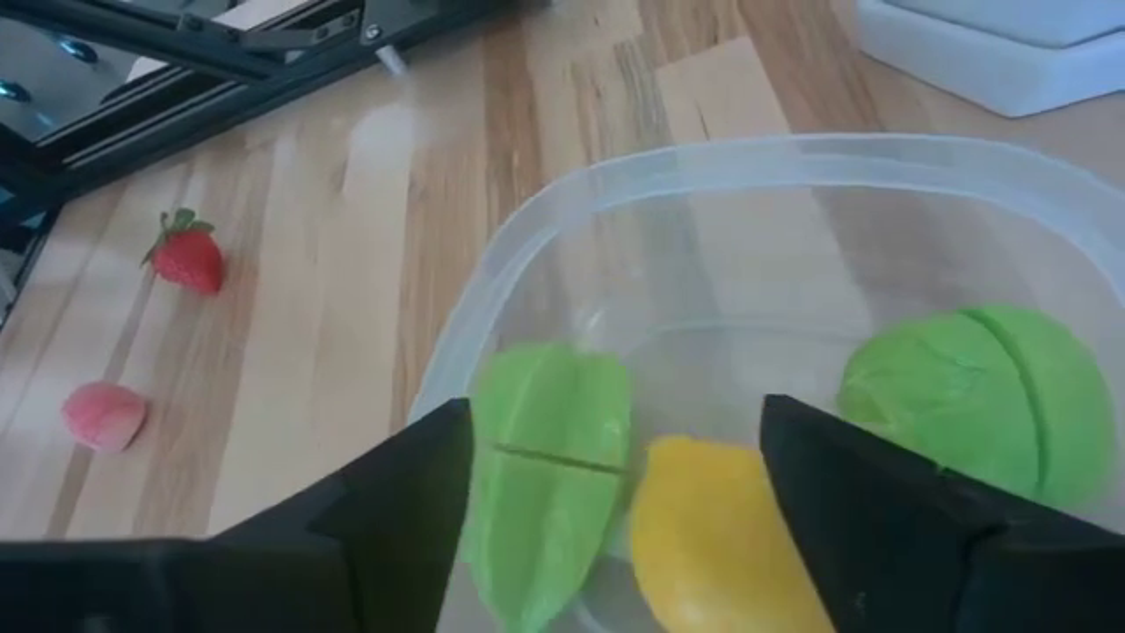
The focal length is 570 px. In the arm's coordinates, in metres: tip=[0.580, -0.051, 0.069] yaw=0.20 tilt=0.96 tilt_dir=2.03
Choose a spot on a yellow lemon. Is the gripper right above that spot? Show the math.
Yellow lemon: at (725, 581)
Going straight down, the gripper lands at: (655, 464)
Error right in the image ≈ 0.013 m
Error up in the image ≈ -0.026 m
Image right, in the arm's axes = (cos(yaw), sin(yaw)) = (cos(0.20), sin(0.20)) = (0.980, 0.199)
Image up, in the arm's axes = (-sin(yaw), cos(yaw)) = (-0.199, 0.980)
Move = error right × image right + error up × image up = 0.013 × (0.980, 0.199) + (-0.026) × (-0.199, 0.980) = (0.018, -0.023) m
Goal = tip + move = (0.580, -0.051) + (0.018, -0.023) = (0.598, -0.074) m
Length of the move = √(0.018² + (-0.023)²) = 0.029 m
Lined up (within 0.02 m)? 0.029 ≥ 0.02, so no
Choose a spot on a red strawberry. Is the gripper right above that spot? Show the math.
Red strawberry: at (185, 255)
Going straight down, the gripper lands at: (655, 464)
Error right in the image ≈ -0.244 m
Error up in the image ≈ 0.142 m
Image right, in the arm's axes = (cos(yaw), sin(yaw)) = (cos(0.20), sin(0.20)) = (0.980, 0.199)
Image up, in the arm's axes = (-sin(yaw), cos(yaw)) = (-0.199, 0.980)
Move = error right × image right + error up × image up = -0.244 × (0.980, 0.199) + 0.142 × (-0.199, 0.980) = (-0.267, 0.091) m
Goal = tip + move = (0.580, -0.051) + (-0.267, 0.091) = (0.313, 0.040) m
Length of the move = √((-0.267)² + 0.091²) = 0.282 m
Lined up (within 0.02 m)? 0.282 ≥ 0.02, so no
